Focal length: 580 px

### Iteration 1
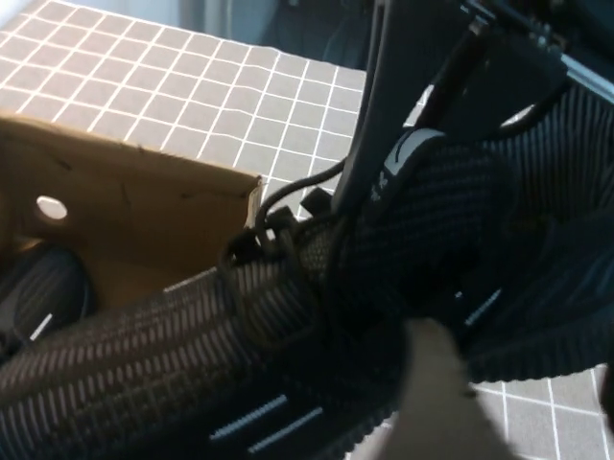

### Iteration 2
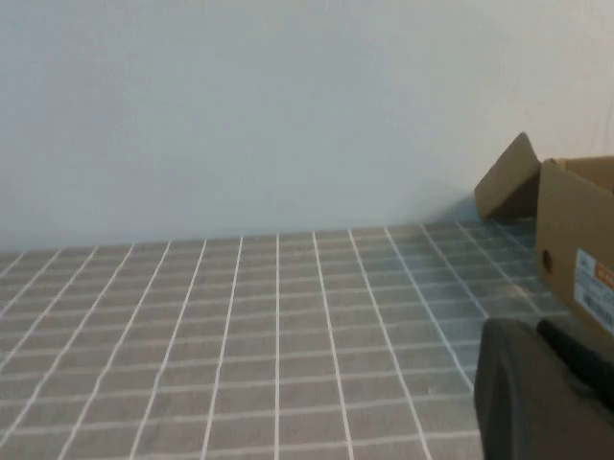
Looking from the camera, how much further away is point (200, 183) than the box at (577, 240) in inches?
9.6 inches more distance.
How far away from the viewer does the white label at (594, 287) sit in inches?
Depth: 19.1 inches.
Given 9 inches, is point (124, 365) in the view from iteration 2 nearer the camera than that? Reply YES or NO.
NO
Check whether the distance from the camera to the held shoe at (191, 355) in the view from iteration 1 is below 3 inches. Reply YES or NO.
NO
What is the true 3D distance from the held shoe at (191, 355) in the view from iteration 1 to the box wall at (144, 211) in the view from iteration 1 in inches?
The distance is about 12.0 inches.
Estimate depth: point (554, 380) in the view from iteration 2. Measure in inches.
Around 3.4 inches.
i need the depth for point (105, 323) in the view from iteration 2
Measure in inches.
Estimated at 22.7 inches.
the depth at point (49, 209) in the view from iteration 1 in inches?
I'd say 19.6 inches.
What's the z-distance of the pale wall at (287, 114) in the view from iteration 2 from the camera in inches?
The camera is 28.3 inches from the pale wall at (287, 114) in the view from iteration 2.
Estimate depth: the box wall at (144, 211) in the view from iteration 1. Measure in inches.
About 17.5 inches from the camera.
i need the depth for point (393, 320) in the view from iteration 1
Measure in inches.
It's 6.8 inches away.
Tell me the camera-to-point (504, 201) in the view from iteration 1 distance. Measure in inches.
Close to 6.7 inches.
